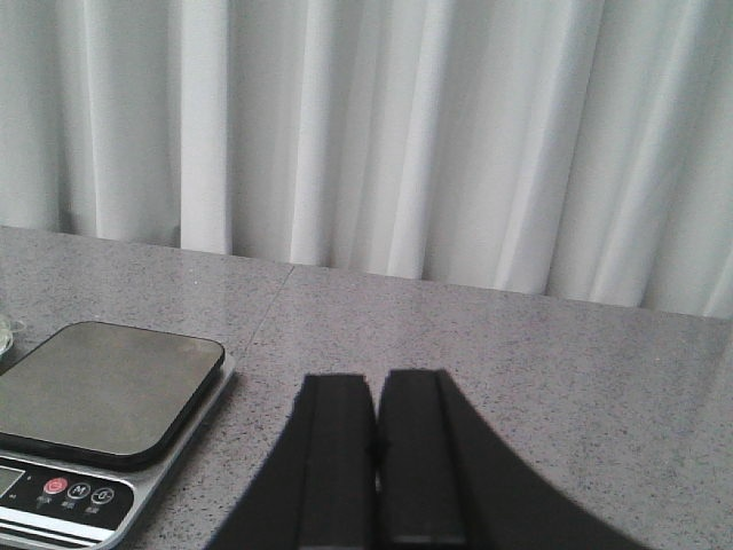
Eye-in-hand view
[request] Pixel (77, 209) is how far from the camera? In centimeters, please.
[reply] Its depth is about 79.1 centimeters.
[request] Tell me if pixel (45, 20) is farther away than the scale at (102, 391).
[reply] Yes
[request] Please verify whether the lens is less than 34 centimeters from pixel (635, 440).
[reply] No
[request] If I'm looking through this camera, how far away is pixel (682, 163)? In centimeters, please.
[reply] Around 66.5 centimeters.
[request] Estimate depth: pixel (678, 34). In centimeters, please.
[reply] It's roughly 61.0 centimeters from the lens.
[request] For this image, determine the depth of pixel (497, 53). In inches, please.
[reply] 25.9 inches or so.
